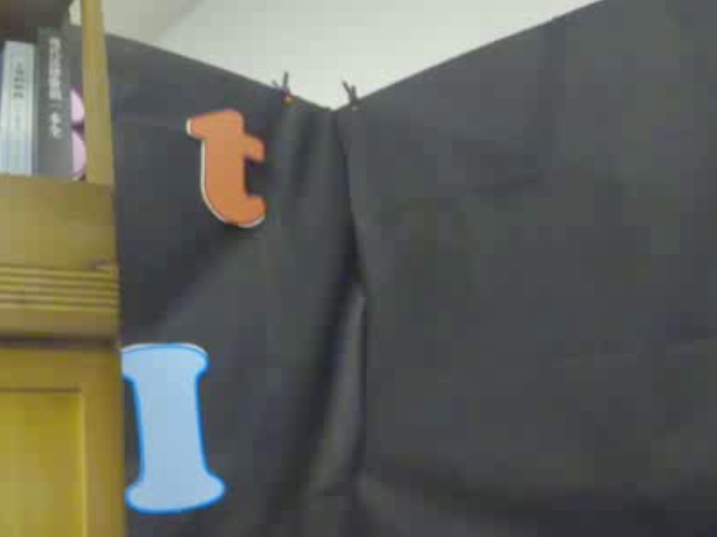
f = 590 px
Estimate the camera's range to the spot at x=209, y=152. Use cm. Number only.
108.1
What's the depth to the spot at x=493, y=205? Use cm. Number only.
119.1
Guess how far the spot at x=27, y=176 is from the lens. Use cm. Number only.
39.8
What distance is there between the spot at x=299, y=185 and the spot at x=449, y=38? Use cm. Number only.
68.8
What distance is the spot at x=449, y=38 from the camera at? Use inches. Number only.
57.8
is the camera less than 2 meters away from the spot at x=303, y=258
yes
